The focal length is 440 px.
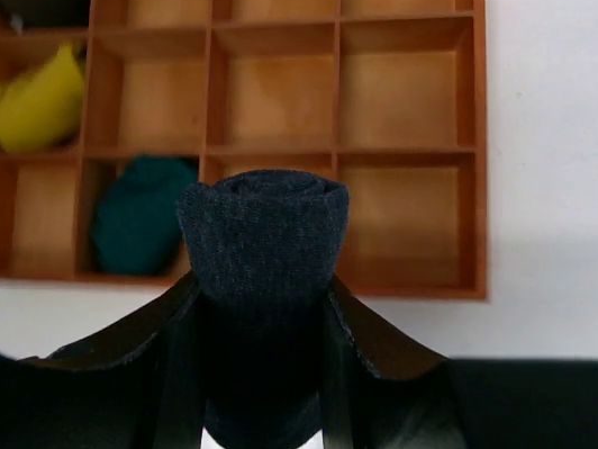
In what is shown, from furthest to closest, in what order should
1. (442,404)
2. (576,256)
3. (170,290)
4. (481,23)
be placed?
(576,256), (481,23), (170,290), (442,404)

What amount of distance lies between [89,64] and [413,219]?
0.24 m

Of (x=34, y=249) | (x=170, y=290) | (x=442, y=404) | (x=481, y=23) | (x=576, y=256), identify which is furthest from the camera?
(x=34, y=249)

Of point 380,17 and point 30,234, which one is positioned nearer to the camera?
point 380,17

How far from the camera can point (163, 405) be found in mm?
80

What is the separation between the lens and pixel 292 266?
107 mm

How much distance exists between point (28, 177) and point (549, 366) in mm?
381

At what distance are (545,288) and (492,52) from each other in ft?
0.55

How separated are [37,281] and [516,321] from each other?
0.32 metres

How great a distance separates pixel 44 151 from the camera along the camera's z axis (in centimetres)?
31.5

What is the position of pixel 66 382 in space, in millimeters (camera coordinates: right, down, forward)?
(-24, 17, 45)

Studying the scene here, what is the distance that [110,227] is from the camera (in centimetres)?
28.3

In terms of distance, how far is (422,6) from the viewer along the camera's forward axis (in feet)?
1.04

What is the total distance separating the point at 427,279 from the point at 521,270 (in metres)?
0.06

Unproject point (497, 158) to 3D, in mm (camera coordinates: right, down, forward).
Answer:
(136, -45, 304)

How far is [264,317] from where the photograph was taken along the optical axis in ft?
0.37

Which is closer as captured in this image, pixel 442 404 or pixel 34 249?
pixel 442 404

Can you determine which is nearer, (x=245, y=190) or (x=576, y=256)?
(x=245, y=190)

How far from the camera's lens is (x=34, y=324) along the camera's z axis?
329 mm

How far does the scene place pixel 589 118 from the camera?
299mm

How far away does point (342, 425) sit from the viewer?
7.5cm

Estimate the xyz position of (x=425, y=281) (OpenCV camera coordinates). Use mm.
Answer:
(85, 39, 300)

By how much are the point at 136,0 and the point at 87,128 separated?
122 millimetres
